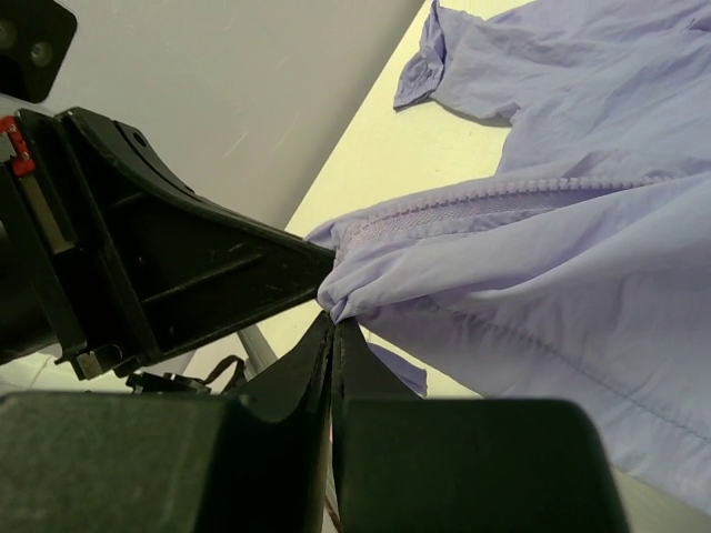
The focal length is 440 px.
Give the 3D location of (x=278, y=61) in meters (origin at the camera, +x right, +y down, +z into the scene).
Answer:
(-0.128, -0.348, 0.711)

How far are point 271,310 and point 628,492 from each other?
20.9 cm

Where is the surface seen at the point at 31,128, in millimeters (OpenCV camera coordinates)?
(-113, -51, 150)

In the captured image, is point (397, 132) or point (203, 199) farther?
point (397, 132)

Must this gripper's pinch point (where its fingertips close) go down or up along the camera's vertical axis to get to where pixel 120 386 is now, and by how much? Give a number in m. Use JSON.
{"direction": "down", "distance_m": 0.102}

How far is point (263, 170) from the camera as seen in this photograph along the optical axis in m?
0.753

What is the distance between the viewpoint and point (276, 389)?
82 mm

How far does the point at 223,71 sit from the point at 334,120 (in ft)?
0.666

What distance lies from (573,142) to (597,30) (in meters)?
0.122

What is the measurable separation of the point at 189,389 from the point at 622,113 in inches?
18.48

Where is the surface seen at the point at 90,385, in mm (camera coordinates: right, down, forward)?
(-264, 112, 428)

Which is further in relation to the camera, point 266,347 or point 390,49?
point 390,49

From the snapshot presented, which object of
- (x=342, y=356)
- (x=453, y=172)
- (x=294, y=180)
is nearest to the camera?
(x=342, y=356)

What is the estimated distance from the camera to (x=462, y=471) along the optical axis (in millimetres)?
30

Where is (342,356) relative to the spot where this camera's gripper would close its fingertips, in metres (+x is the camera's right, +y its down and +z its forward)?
(0.003, 0.003, -0.049)

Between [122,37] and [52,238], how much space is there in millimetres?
602

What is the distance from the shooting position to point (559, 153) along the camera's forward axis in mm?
347

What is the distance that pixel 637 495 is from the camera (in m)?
0.223

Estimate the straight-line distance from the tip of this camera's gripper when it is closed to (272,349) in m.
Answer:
0.463

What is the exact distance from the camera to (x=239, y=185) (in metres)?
0.743

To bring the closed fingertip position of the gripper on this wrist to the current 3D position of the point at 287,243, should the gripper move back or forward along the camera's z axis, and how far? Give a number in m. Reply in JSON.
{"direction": "forward", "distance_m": 0.026}

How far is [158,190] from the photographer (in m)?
0.163

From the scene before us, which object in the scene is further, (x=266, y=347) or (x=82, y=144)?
(x=266, y=347)

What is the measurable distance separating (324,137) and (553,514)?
801 millimetres

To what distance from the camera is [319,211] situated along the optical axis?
681 millimetres

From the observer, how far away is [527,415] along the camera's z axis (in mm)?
33

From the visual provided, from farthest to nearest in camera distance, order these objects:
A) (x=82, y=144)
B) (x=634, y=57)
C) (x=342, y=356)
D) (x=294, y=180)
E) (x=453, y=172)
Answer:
(x=294, y=180), (x=453, y=172), (x=634, y=57), (x=82, y=144), (x=342, y=356)
